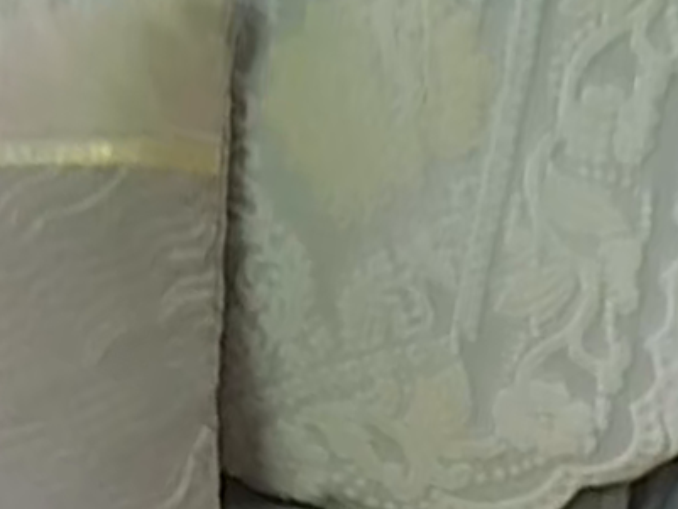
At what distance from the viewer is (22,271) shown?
791 millimetres

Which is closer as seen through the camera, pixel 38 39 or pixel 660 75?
pixel 660 75

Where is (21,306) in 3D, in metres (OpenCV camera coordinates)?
(-0.199, 0.033, 0.784)

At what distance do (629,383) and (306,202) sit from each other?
0.234m

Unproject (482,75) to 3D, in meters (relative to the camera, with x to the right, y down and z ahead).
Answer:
(0.086, -0.108, 0.783)

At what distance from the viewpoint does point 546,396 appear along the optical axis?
776 mm

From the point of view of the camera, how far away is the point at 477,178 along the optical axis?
0.789 metres

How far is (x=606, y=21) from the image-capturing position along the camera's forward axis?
29.52 inches

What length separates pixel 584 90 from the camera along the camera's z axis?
75.8 centimetres

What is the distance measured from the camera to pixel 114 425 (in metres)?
0.765

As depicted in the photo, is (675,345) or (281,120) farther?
(281,120)

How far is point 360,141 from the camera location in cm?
81.5

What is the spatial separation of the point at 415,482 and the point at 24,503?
0.818ft

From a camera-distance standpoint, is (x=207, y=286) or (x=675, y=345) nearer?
(x=675, y=345)

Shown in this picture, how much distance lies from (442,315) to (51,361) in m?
0.245

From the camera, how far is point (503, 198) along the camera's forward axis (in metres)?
0.782

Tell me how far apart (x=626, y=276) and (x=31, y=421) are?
36.6cm

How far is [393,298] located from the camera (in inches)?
31.84

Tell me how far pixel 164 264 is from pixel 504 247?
0.210 metres

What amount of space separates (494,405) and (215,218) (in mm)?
213

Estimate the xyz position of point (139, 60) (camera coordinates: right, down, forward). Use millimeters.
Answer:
(-131, -127, 836)
